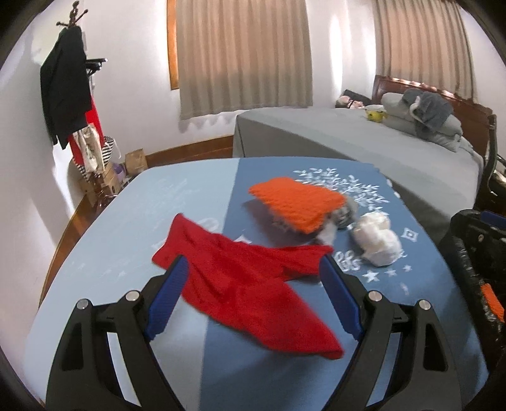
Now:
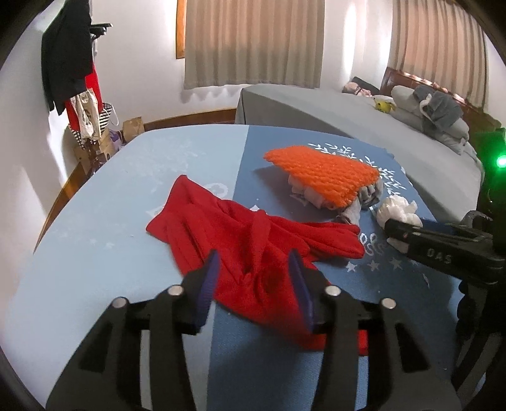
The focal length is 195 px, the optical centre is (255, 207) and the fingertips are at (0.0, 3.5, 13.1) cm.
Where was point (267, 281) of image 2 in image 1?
[247, 299]
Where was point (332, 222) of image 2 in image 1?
[307, 245]
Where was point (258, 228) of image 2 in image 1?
[240, 256]
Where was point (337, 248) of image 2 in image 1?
[309, 268]
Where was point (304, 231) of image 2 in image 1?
[280, 255]
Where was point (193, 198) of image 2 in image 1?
[188, 233]
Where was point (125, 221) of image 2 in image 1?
[131, 254]
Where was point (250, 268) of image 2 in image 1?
[233, 289]
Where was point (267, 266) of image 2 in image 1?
[247, 287]
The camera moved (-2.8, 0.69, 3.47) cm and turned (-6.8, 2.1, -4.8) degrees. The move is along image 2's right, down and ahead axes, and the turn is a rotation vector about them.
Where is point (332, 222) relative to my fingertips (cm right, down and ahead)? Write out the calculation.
Same point in image 1: (307, 245)
Lens distortion: small
With the camera's turn undone = (307, 245) rotated by (6.8, -2.1, 4.8) degrees = (296, 225)
Disparity in x = 296 - 332 = -36 px
Pixels from centre = 296 - 255 = 41 px
Depth = (focal length * move right - pixels from centre * move ahead) / disparity = (195 * (-2.8) - 41 * 3.47) / (-36) = (-546 - 142.27) / (-36) = -688.27 / (-36) = 19.1 cm
Right of the camera: about 8.0 cm
Down from the camera: about 1.6 cm
Offset = (right, down, depth) - fingertips = (8.0, 1.6, 19.1) - (0.0, 3.5, 13.1) = (8.0, -1.9, 6.0) cm
Between the fingers? no
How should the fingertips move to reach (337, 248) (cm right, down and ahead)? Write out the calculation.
Same point in image 1: (309, 268)
Lens distortion: too large to triangulate
Estimated depth: about 14.4 cm
Right of the camera: about 6.7 cm
Down from the camera: about 3.3 cm
Offset = (right, down, depth) - fingertips = (6.7, 3.3, 14.4) - (0.0, 3.5, 13.1) = (6.7, -0.2, 1.3) cm
Between the fingers? no
